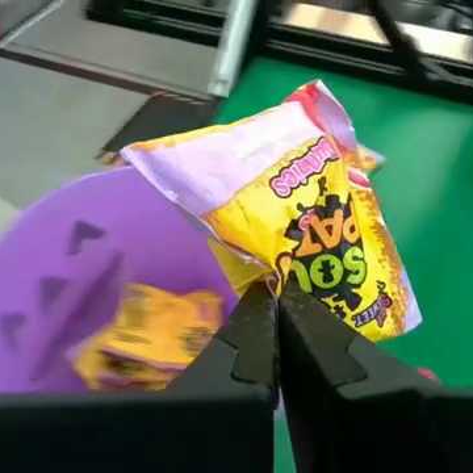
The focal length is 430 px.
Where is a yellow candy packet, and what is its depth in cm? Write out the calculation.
Location: (262, 175)
Opposite edges: (227, 125), (402, 333)
Size in the image = √((402 - 227)² + (333 - 125)²) = 272 px
Actual size ≈ 8.0 cm
Distance from the camera = focal length · actual size / size in the image = 430 · 8.0 / 272 = 12.6 cm
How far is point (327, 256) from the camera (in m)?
0.12
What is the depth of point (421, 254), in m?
0.40
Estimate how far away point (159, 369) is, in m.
0.29
